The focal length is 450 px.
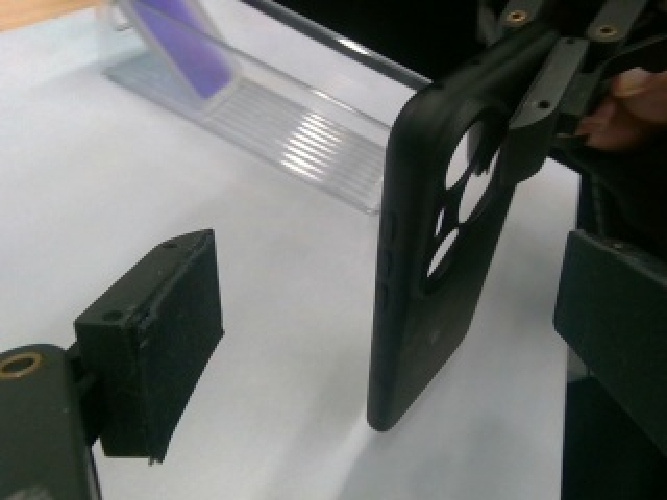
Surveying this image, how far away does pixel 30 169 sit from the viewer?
27.9 cm

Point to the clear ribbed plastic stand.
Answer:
(286, 130)

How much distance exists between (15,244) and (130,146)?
0.342 feet

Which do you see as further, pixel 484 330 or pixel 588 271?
pixel 484 330

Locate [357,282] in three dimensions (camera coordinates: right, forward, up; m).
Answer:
(0.016, 0.294, -0.021)

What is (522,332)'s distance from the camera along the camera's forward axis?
0.307 m

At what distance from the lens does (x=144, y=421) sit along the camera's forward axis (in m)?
0.069

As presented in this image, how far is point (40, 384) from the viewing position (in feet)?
0.194

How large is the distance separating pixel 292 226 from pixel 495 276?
155mm

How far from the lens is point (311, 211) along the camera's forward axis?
325 mm

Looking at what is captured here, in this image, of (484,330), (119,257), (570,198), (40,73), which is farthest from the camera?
(570,198)

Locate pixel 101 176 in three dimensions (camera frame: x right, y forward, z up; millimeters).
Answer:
(-150, 291, 48)

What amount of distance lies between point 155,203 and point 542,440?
274mm

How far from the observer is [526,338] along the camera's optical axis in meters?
0.304

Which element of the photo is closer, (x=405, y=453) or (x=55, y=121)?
(x=405, y=453)

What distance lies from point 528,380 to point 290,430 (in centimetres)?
15.7

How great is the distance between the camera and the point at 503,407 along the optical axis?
264 millimetres

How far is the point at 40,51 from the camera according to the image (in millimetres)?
357

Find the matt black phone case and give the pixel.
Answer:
[432, 261]
